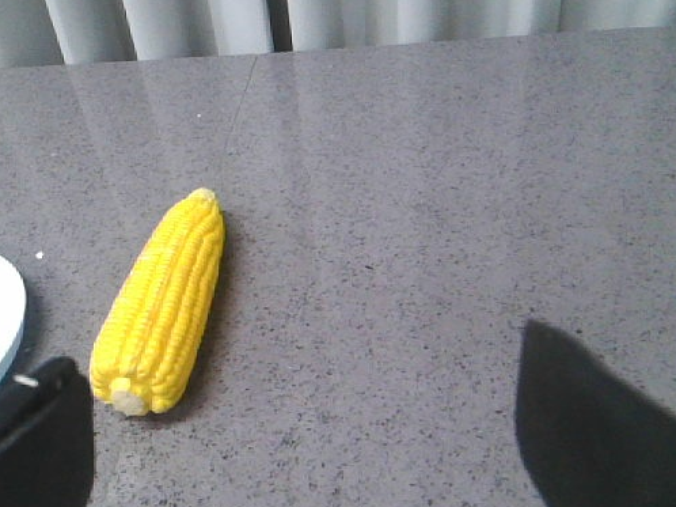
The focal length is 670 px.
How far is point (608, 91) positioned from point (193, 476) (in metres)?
0.470

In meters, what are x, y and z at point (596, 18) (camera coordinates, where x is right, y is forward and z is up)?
(0.265, 0.699, 0.242)

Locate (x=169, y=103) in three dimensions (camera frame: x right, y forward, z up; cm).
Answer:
(-16.4, 63.5, 14.5)

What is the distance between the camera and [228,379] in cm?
36.6

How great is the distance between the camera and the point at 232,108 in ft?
2.034

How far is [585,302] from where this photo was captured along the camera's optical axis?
396 mm

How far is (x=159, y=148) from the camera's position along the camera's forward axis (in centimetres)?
56.8

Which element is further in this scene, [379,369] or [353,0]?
[353,0]

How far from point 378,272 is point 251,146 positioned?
19.6 centimetres

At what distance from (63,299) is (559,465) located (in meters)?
0.381

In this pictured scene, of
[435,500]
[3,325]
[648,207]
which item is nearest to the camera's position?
[435,500]

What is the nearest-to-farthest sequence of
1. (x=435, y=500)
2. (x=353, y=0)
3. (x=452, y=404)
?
(x=435, y=500), (x=452, y=404), (x=353, y=0)

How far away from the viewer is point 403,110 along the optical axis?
591 mm

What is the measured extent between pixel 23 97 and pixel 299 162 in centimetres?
33.6

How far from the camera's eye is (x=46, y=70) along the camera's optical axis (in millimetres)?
722

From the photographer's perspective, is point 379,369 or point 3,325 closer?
point 379,369

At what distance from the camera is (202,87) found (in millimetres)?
660

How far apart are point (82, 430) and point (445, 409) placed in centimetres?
25.7

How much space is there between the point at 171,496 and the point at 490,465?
0.147m

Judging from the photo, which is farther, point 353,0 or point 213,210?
point 353,0

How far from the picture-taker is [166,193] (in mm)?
512

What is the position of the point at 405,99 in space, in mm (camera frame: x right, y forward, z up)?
(61, 607, 140)

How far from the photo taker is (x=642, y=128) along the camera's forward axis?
0.538m
